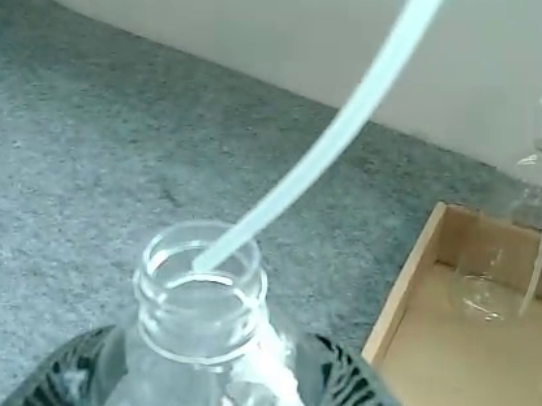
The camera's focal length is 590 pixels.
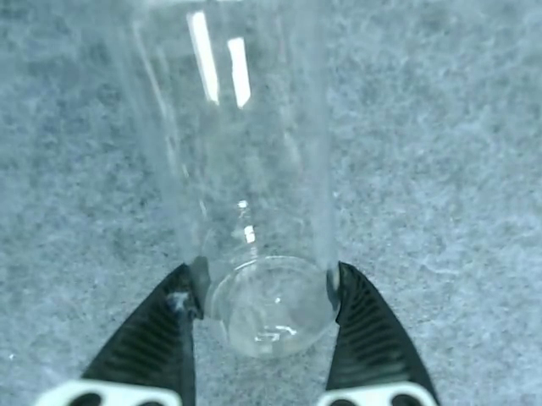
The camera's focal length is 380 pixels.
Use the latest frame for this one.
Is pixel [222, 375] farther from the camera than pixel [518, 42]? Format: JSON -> {"result": true}
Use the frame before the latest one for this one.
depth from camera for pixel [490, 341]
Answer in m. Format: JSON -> {"result_m": 0.316}
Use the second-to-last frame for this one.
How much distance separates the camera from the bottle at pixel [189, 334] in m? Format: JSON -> {"result_m": 0.108}
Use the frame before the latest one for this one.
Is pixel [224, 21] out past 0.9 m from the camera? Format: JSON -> {"result": false}
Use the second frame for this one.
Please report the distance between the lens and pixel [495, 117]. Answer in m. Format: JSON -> {"result_m": 0.115}
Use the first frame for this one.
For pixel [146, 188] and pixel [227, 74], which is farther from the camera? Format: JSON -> {"result": "pixel [227, 74]"}
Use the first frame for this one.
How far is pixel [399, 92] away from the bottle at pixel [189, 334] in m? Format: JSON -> {"result_m": 0.413}
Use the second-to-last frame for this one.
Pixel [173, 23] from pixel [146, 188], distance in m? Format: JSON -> {"result_m": 0.249}
